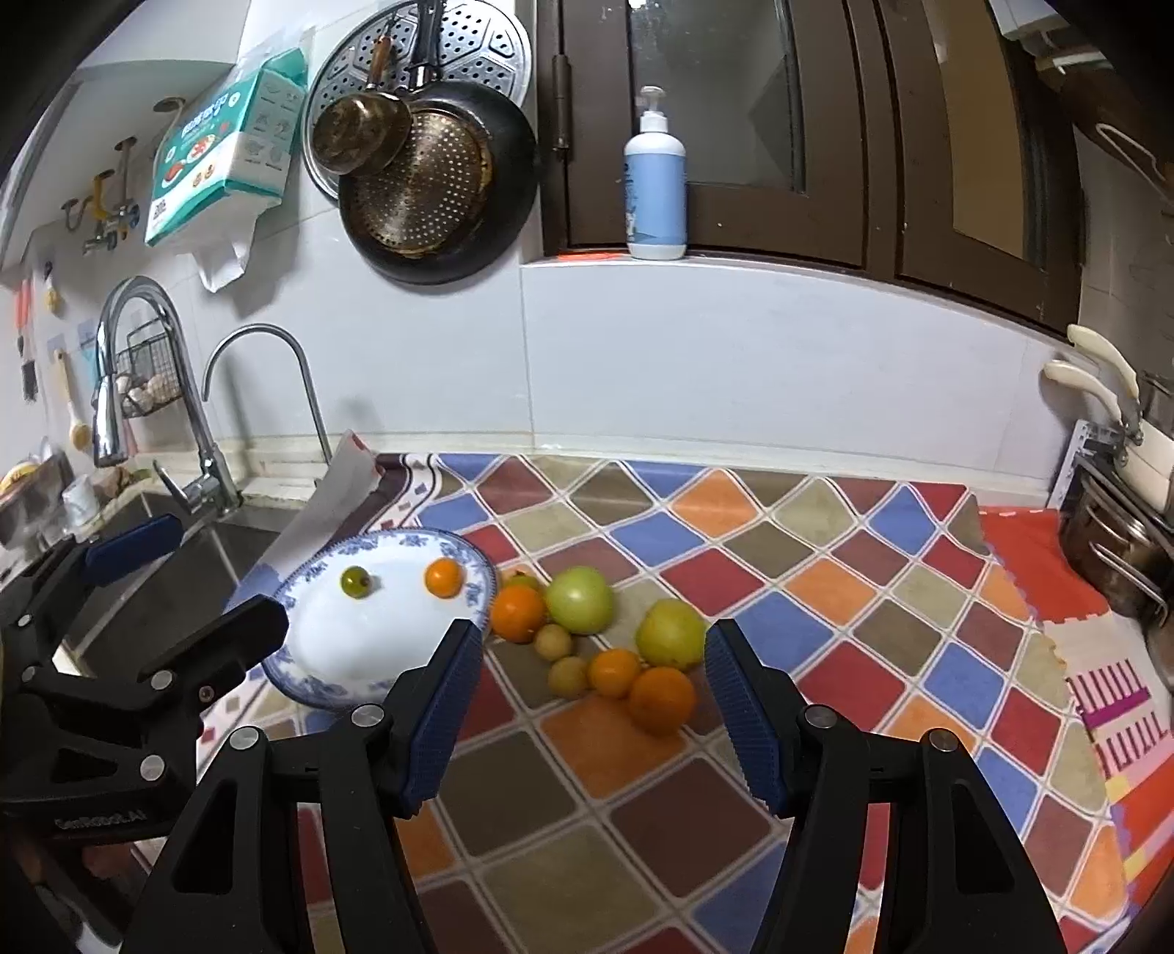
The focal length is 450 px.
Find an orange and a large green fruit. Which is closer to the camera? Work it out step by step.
Orange: at (662, 697), depth ≈ 24.6 cm
Large green fruit: at (580, 601), depth ≈ 31.1 cm
Comparison: 24.6 < 31.1
Closer: orange
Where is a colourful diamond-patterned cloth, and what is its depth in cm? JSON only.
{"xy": [569, 833], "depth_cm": 20.1}
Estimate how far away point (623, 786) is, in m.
0.226
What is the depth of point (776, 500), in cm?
44.9
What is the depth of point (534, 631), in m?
0.313
